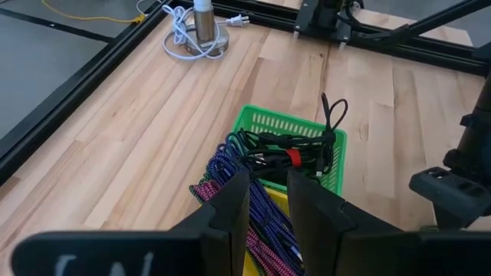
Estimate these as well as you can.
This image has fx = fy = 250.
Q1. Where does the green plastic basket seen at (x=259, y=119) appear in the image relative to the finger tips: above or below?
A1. above

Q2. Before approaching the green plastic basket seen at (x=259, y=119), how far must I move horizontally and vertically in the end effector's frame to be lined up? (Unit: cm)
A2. 0.7 centimetres to the right, 4.3 centimetres down

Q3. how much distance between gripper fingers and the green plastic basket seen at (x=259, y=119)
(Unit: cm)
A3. 26.7 centimetres

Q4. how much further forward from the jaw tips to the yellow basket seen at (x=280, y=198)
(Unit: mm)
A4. 151 millimetres

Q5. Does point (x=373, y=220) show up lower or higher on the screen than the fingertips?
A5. lower

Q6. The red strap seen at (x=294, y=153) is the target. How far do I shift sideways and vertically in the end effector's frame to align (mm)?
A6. 52 millimetres to the right, 76 millimetres down

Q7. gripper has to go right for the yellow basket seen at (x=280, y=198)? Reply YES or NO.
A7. YES

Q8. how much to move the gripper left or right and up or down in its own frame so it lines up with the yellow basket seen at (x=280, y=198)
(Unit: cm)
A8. 2.7 centimetres to the right, 10.7 centimetres down

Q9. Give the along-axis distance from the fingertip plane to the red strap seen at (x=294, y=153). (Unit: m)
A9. 0.213 metres

